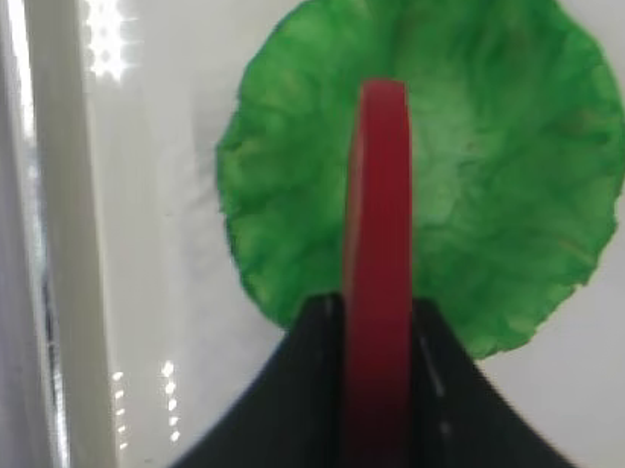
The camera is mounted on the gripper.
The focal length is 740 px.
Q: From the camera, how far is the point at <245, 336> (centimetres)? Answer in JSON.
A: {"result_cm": 24.9}
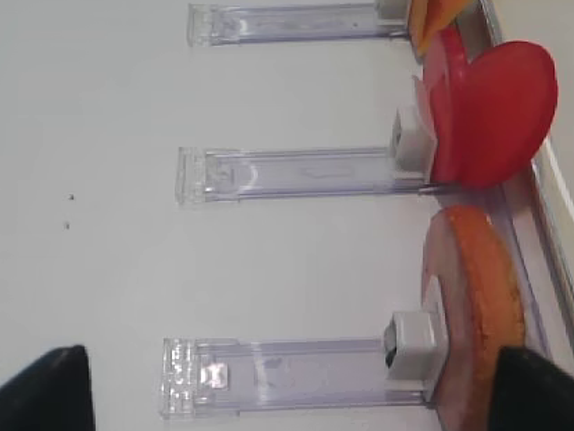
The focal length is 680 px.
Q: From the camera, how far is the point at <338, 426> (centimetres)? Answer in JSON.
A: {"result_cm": 31.2}
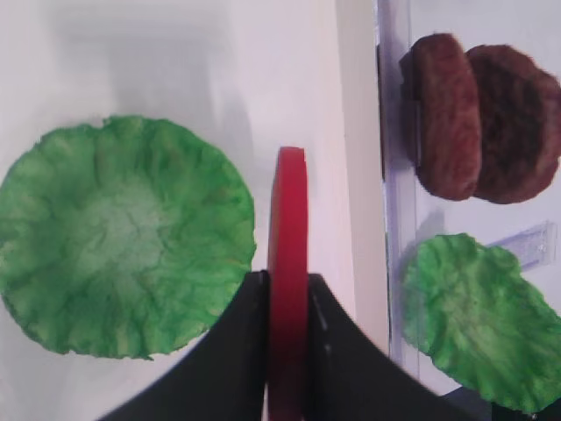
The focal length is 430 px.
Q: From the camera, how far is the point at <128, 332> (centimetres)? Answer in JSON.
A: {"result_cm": 21.0}
